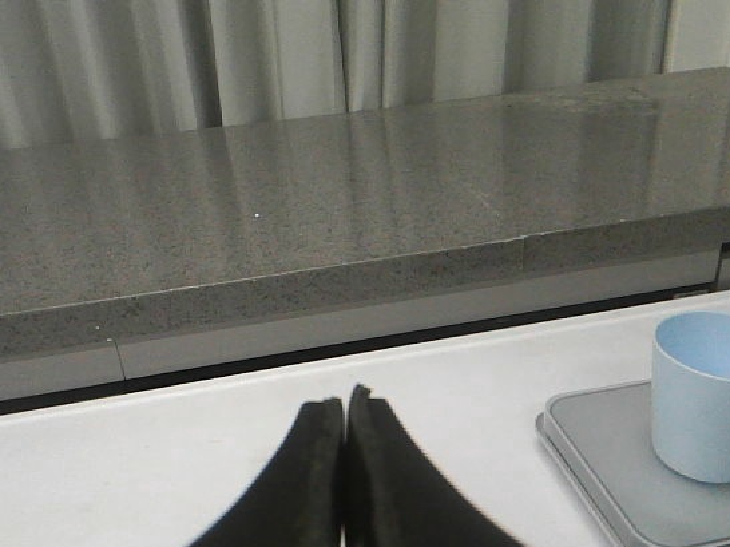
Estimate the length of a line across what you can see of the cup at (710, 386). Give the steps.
Actual span: about 10.1 cm
Edge pixels: (710, 312), (710, 482)
Span in the image = 482 - 312 = 170 px
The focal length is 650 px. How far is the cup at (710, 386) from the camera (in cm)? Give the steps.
Depth = focal length * actual span / span in the image = 650 * 10.1 / 170 = 38.6 cm
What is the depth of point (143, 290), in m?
0.553
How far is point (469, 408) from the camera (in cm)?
52.7
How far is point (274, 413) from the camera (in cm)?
53.9
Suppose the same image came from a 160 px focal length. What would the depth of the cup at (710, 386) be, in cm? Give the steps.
Depth = focal length * actual span / span in the image = 160 * 10.1 / 170 = 9.5 cm
